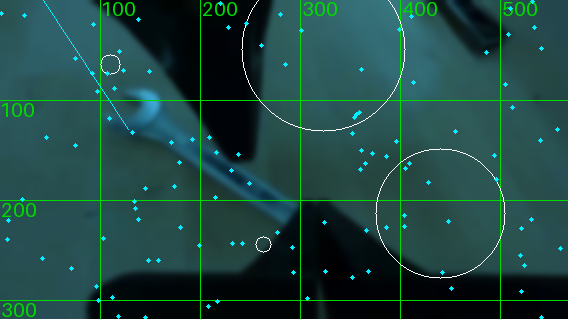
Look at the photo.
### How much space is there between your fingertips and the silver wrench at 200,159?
Roughly 6.6 cm.

